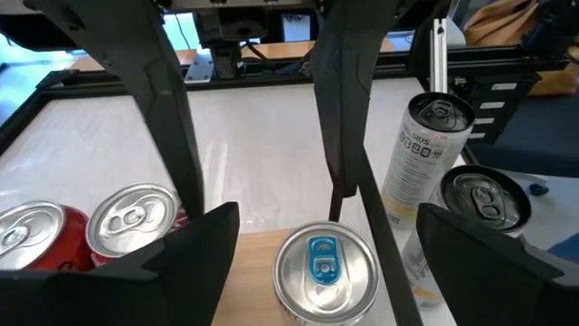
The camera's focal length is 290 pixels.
[INFO] camera distance difference the spot at pixel (192, 55) vs the spot at pixel (333, 14): 21 inches
[INFO] the spot at pixel (309, 193) distance from viewpoint: 15 inches
[INFO] depth at the spot at pixel (466, 134): 9 inches
